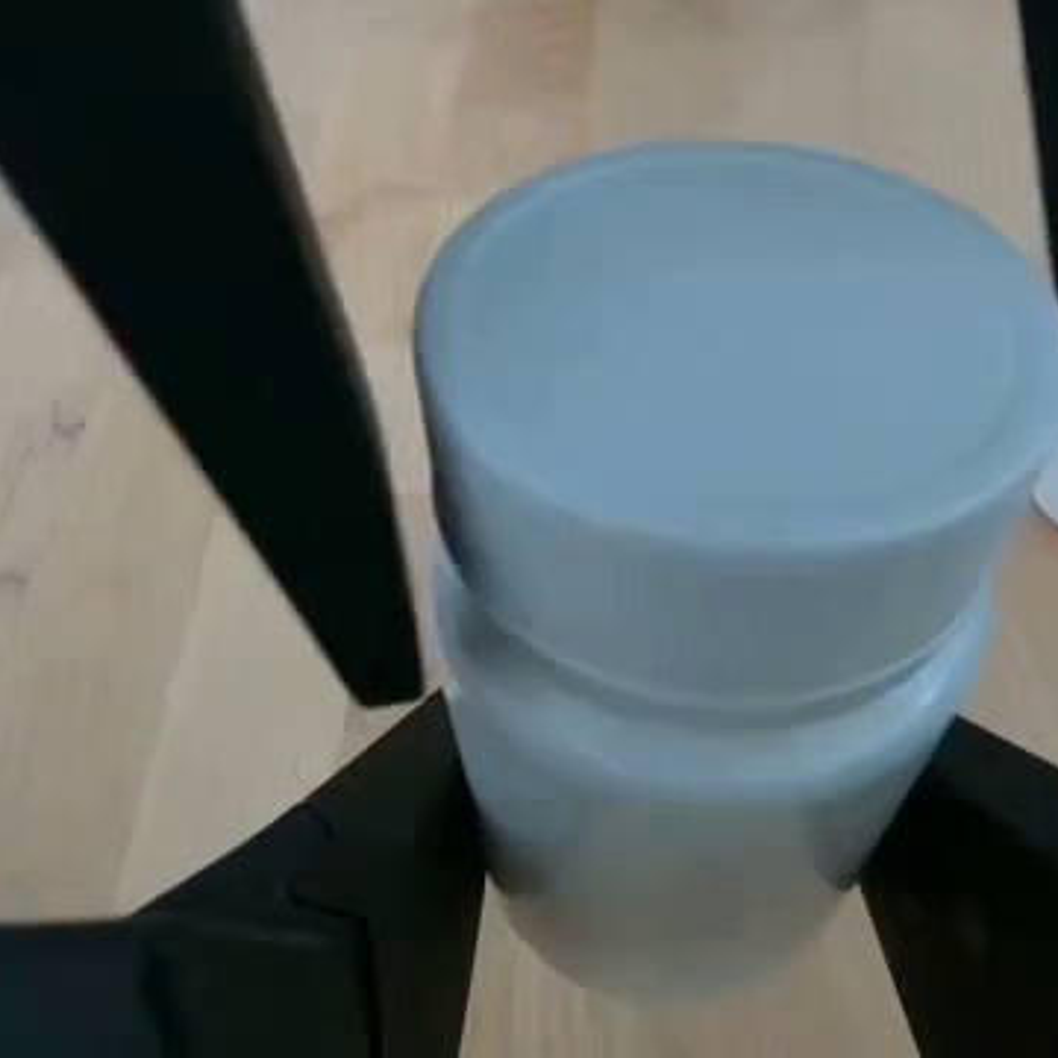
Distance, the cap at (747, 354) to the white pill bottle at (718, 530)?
roughly 1.2 cm
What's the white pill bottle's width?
roughly 3.4 cm
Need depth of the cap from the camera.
roughly 5.0 cm
